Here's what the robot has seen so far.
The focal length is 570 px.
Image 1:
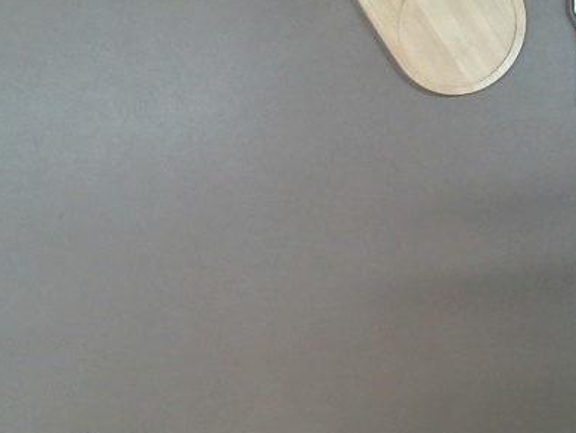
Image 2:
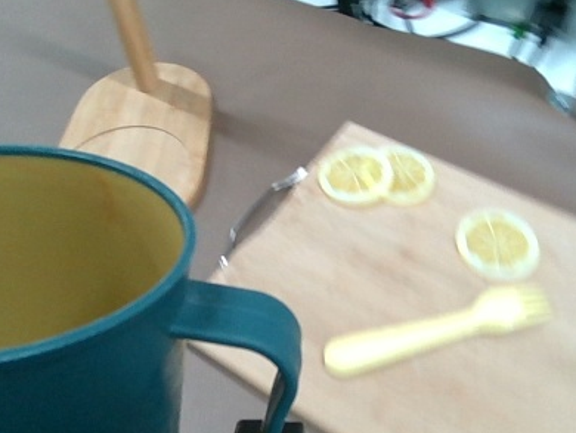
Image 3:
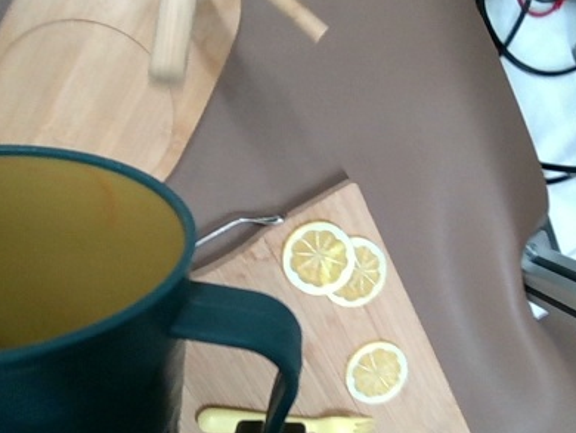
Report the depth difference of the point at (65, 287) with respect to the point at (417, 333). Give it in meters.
-0.341 m
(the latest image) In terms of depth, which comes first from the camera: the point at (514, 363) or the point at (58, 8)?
the point at (58, 8)
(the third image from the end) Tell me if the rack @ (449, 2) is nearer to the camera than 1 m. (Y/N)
Y
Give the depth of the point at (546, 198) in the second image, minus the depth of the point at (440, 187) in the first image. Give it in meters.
-0.169 m
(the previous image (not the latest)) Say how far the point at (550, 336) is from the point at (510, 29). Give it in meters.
0.379 m
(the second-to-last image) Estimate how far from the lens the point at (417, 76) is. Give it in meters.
0.559 m
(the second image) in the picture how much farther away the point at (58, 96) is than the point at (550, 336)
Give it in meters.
0.219 m
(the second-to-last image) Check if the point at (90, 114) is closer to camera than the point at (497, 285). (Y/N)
N
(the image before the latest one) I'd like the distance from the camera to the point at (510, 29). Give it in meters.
0.618 m
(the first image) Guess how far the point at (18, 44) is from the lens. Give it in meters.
0.620 m
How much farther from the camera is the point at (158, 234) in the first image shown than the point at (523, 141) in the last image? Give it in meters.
0.145 m
